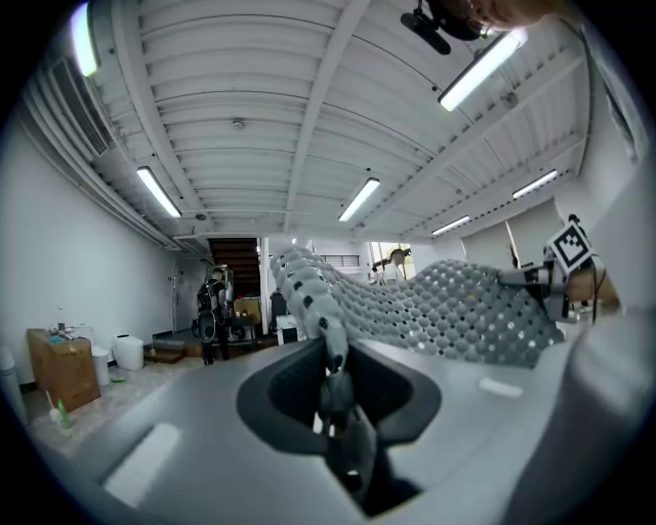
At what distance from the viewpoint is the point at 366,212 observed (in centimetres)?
333.8

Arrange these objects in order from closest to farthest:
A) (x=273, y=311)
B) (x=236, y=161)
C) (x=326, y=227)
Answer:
(x=236, y=161) → (x=273, y=311) → (x=326, y=227)

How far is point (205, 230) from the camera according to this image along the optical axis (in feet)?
8.908

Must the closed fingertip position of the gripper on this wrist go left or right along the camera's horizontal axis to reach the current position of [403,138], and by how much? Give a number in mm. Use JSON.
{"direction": "right", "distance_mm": 865}

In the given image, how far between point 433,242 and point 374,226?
8.032 feet

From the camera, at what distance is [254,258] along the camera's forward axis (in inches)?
154.02

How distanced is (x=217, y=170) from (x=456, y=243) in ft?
20.056

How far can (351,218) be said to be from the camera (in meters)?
3.549

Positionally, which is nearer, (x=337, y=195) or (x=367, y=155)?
(x=367, y=155)

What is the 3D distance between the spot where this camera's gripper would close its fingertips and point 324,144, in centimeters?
206.5

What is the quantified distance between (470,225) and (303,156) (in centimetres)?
506.4

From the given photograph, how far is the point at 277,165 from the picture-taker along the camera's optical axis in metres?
1.810

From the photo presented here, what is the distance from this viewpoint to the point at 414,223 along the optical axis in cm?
399.1

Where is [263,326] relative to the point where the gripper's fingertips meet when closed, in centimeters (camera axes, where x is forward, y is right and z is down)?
(285.6, -146.1, 135.1)

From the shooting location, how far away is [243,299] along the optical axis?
2.848 metres

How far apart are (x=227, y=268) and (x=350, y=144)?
11.128 feet

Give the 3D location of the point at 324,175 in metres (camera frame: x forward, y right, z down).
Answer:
(2.129, -0.124, -1.253)

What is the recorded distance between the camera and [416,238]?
4595mm

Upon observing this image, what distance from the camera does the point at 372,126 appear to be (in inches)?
54.32

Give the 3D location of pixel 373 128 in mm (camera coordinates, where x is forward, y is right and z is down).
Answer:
(1404, 459, -1483)

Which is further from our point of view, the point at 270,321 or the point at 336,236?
the point at 336,236

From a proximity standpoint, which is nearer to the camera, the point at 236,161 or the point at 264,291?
the point at 236,161

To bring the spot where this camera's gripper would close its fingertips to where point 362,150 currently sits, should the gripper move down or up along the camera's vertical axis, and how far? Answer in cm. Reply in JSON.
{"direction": "up", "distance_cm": 145.7}

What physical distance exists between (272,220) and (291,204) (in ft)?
3.140

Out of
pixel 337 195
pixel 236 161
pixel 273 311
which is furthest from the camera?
pixel 273 311

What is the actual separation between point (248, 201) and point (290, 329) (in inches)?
93.75

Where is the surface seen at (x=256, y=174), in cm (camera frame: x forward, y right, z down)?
(188.9, -106.8, -120.2)
